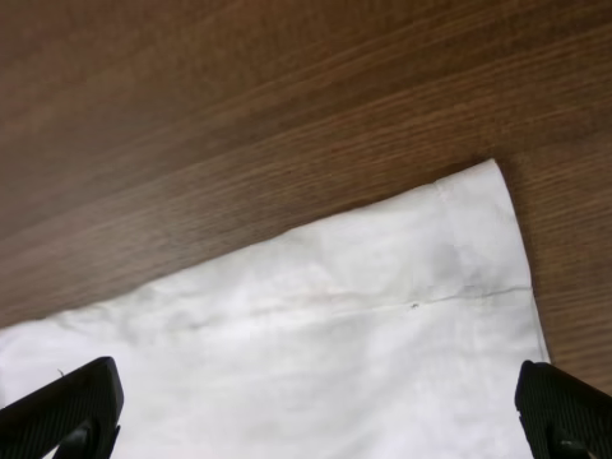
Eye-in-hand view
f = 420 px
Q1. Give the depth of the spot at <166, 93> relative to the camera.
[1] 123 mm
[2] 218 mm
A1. [2]

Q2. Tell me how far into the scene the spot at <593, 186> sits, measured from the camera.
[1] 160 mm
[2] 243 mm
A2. [1]

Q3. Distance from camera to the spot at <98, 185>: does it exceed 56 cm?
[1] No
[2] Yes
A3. [1]

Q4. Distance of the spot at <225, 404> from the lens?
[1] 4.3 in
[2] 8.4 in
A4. [2]

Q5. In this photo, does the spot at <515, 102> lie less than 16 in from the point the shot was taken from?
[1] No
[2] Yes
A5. [2]

